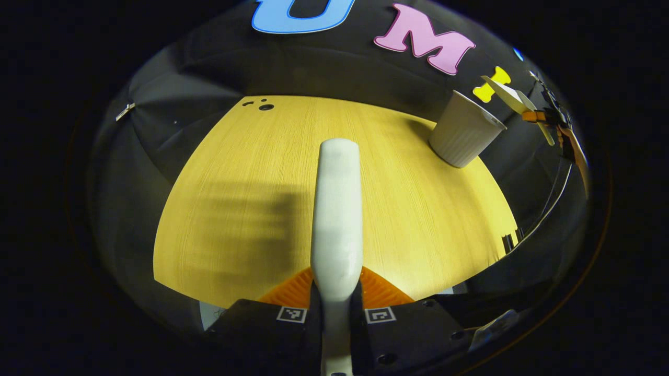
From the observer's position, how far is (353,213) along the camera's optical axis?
0.113m

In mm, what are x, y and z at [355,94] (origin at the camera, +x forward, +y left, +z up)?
(551, -81, 431)

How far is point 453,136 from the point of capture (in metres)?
0.379

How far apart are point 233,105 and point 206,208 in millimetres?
540

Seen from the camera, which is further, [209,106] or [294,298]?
[209,106]

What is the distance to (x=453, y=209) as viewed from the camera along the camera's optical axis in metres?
0.340

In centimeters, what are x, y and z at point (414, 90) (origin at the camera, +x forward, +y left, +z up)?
(48.5, -31.0, 44.4)

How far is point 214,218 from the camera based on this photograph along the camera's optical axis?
0.242 meters

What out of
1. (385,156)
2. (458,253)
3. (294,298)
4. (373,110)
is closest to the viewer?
(294,298)

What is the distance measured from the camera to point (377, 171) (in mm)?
371

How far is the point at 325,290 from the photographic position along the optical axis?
92 mm

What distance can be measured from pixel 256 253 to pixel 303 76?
2.081 ft

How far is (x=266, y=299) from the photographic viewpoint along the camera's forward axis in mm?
77

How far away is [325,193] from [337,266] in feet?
0.189

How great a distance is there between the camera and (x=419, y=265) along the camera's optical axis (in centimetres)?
25.0

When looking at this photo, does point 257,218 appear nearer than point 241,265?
No

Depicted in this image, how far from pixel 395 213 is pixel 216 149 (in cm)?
45.6

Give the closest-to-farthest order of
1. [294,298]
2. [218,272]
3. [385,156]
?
[294,298], [218,272], [385,156]

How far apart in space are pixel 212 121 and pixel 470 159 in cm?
96.5

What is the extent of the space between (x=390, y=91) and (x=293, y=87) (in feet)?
1.223

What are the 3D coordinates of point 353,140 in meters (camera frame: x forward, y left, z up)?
(0.428, -0.050, 0.155)

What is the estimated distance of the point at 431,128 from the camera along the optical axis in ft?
1.931

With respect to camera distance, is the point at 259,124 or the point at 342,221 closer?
the point at 342,221
